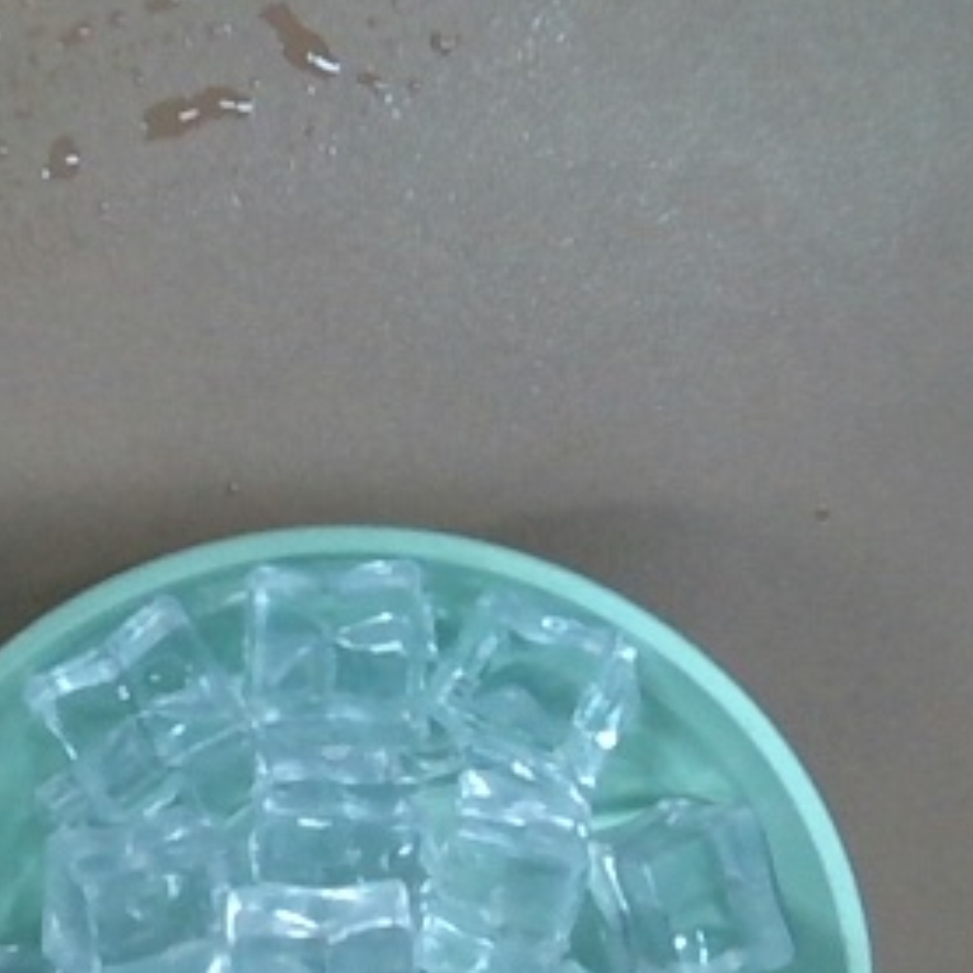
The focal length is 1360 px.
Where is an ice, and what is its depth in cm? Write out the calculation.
Location: (684, 873)
Endpoints: (606, 920), (772, 877)
Size in the image = sqrt((772 - 606)**2 + (920 - 877)**2) = 171 px
True size ~ 2.3 cm
Depth = focal length * true size / size in the image = 1360 * 2.3 / 171 = 18.3 cm
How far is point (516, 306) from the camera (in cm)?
20.9
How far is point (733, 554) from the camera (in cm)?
21.9
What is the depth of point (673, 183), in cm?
20.6
